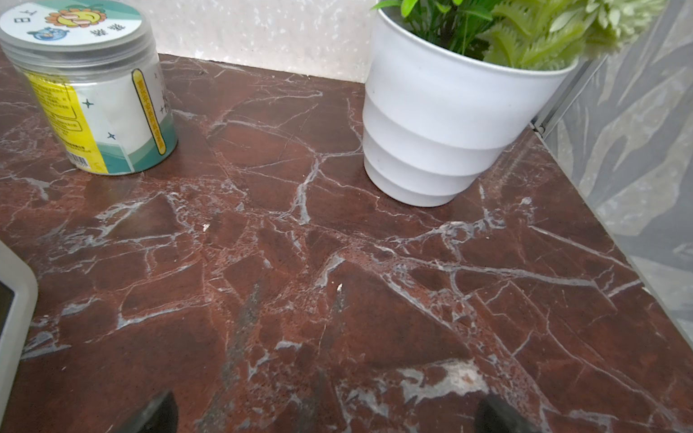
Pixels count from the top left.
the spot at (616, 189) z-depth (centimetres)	37.1
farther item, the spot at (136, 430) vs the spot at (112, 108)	spot at (112, 108)
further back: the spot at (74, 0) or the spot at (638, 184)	spot at (638, 184)
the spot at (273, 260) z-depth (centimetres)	20.2
